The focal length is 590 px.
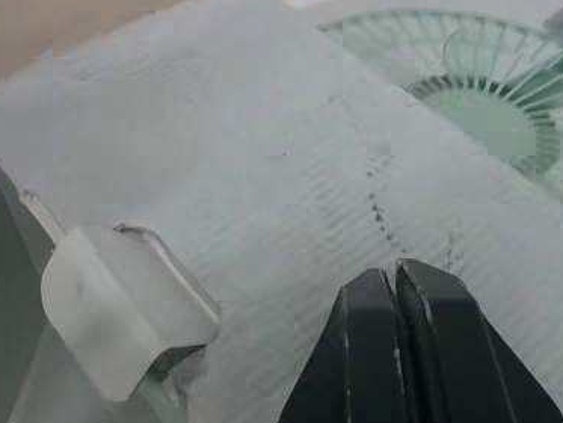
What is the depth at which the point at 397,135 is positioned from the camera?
0.139 m

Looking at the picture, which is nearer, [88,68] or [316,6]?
[88,68]

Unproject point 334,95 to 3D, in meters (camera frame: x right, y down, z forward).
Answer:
(0.013, -0.028, 0.147)

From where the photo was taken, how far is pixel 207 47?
6.21 inches

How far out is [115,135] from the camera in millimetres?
137

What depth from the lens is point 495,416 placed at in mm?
61

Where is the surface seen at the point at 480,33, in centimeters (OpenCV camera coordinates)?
(6.0, -5.4, 18.0)

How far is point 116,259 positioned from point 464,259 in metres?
0.064

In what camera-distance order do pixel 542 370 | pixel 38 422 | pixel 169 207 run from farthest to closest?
pixel 38 422
pixel 169 207
pixel 542 370

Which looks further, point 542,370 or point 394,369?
point 542,370

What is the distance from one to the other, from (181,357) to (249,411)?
15mm

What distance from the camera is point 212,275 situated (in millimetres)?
113

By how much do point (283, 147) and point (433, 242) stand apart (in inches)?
1.60

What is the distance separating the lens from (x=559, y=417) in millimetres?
64

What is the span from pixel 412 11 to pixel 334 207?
0.311ft

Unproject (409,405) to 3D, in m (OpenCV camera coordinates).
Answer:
(0.014, 0.022, 0.066)

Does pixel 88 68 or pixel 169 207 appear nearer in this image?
pixel 169 207

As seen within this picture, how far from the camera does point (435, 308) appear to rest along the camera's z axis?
0.077m

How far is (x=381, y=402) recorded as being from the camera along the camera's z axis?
64 mm

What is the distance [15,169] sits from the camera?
130mm

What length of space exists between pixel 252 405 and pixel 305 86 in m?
0.083

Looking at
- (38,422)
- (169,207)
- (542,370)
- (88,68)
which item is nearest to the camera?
(542,370)
